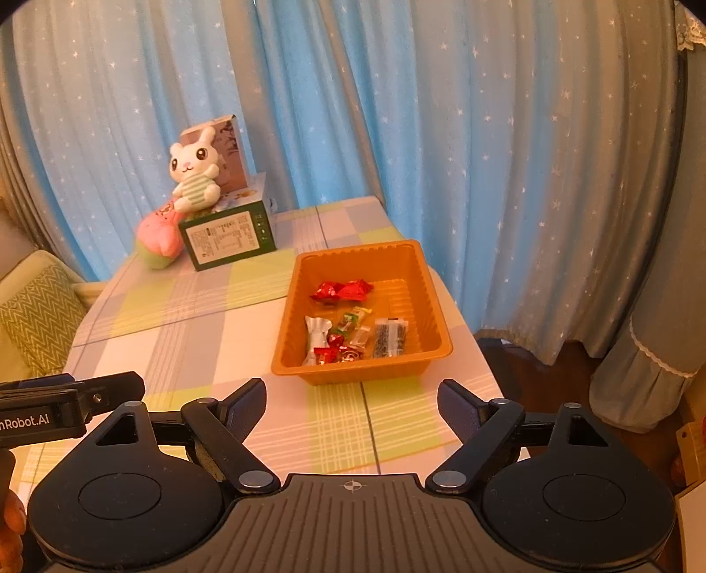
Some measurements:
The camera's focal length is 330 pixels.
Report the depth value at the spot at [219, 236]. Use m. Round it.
0.68
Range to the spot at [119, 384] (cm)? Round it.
15
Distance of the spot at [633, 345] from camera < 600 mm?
No.
